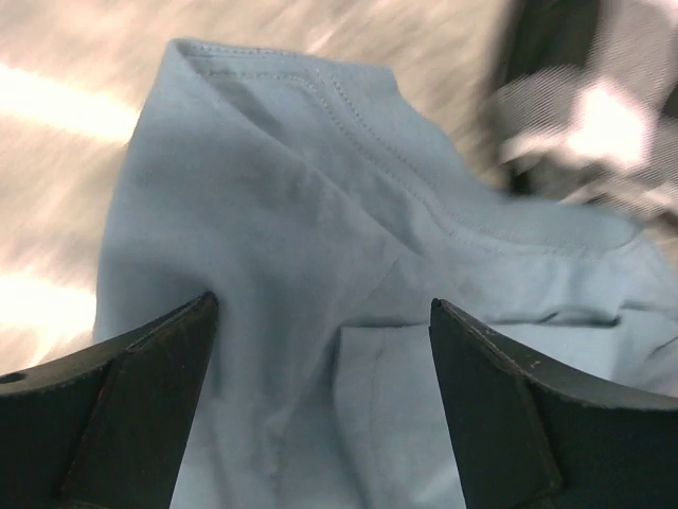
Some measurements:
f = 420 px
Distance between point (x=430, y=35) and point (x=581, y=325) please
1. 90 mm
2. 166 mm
2

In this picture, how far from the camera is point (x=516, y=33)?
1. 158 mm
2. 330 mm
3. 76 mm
1

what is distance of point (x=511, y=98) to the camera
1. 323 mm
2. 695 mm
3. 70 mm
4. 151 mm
4

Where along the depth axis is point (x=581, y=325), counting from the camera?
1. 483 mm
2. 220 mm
2

